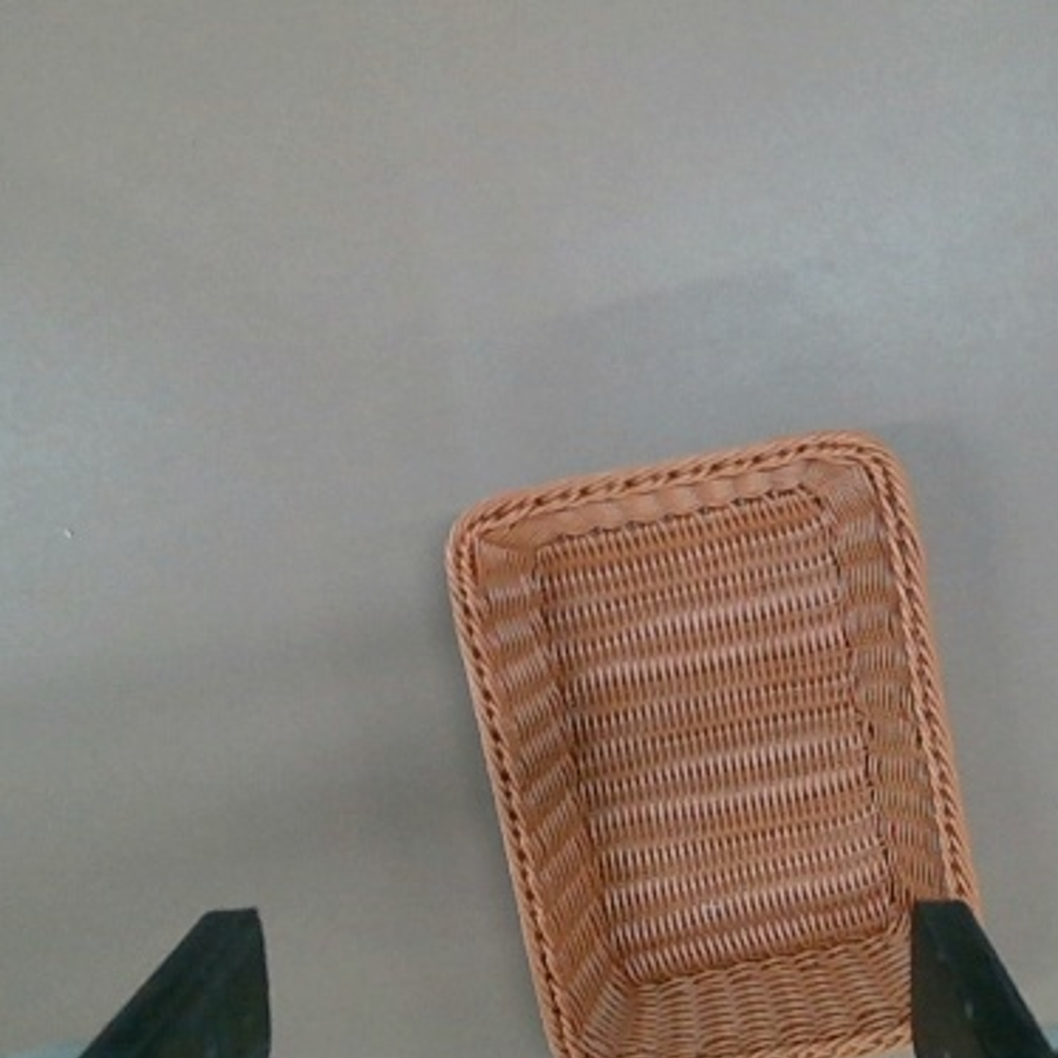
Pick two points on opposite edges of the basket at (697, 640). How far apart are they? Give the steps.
True size ≈ 24.0 cm
Edge pixels: (500, 808), (945, 724)
Size in the image = √((945 − 500)² + (808 − 724)²) = 453 px
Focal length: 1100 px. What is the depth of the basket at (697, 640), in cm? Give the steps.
Depth = focal length × true size ÷ size in the image = 1100 × 24.0 ÷ 453 = 58.3 cm
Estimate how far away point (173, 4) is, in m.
0.601
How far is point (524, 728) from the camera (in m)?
0.603
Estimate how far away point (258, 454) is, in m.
0.629
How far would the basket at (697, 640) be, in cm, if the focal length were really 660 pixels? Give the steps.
Depth = focal length × true size ÷ size in the image = 660 × 24.0 ÷ 453 = 35.0 cm
